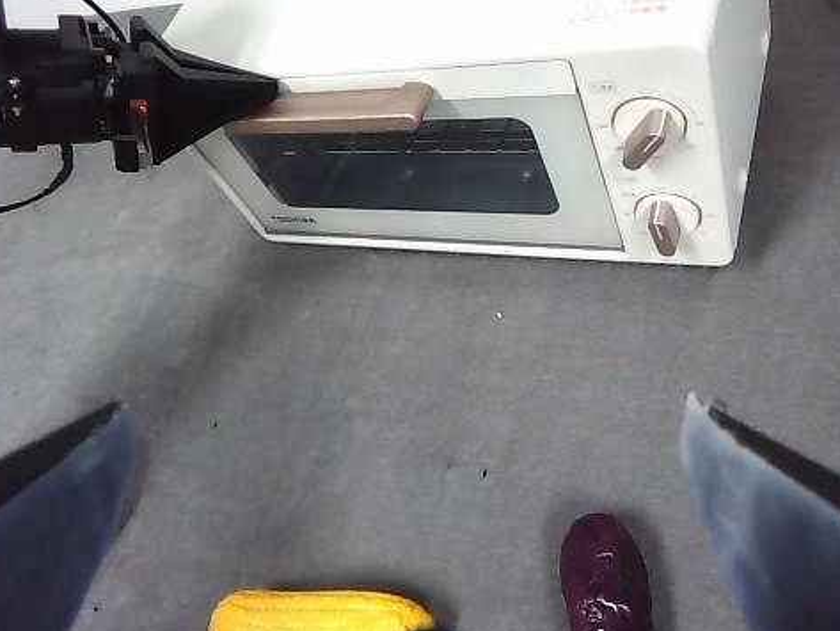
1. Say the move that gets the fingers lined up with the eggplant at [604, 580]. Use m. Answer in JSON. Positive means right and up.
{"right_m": 0.092, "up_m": -0.216}
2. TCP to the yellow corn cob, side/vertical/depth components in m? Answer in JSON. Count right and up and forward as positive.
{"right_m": -0.084, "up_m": -0.275, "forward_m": 0.226}
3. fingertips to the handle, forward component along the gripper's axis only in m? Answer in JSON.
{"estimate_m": 0.330}
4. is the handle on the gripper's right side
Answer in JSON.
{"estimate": false}
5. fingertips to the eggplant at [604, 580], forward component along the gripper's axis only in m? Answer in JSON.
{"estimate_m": 0.199}
